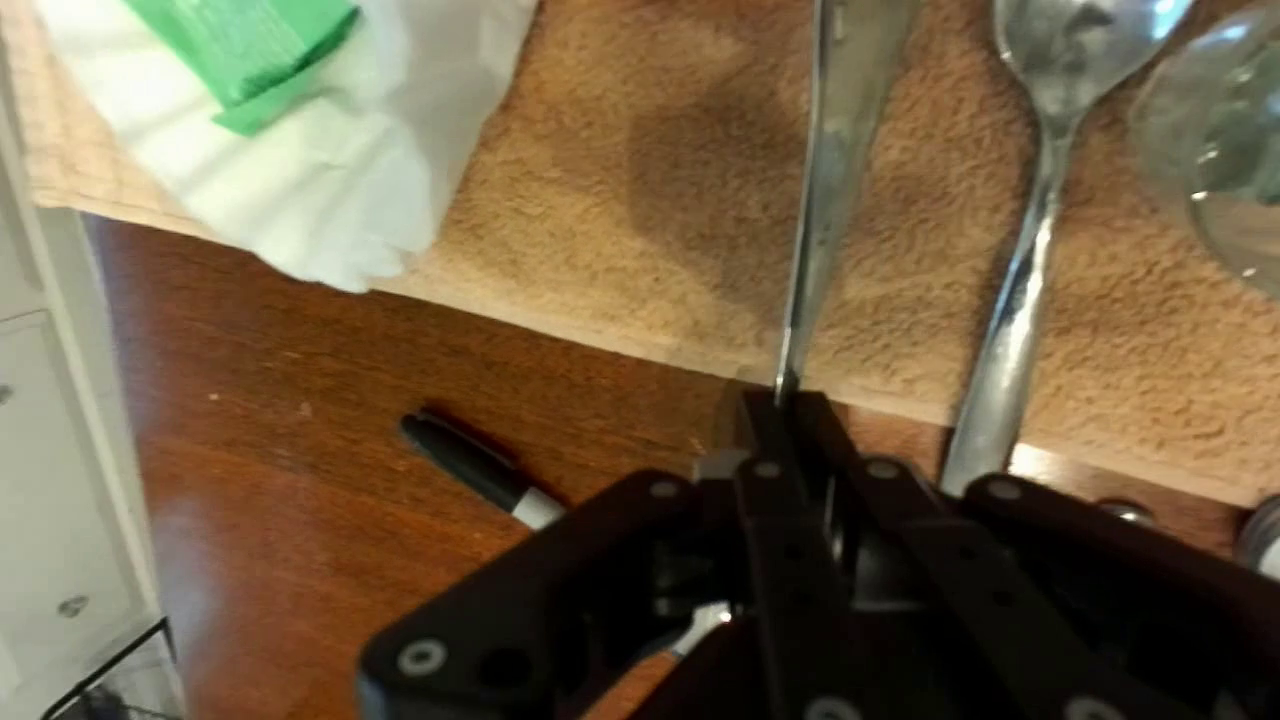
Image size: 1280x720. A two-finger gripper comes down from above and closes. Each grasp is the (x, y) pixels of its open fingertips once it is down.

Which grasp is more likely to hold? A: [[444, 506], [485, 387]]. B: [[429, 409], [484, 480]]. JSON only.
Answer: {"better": "A", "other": "too_narrow"}

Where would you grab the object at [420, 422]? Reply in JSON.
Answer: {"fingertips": [[373, 399], [584, 527]]}

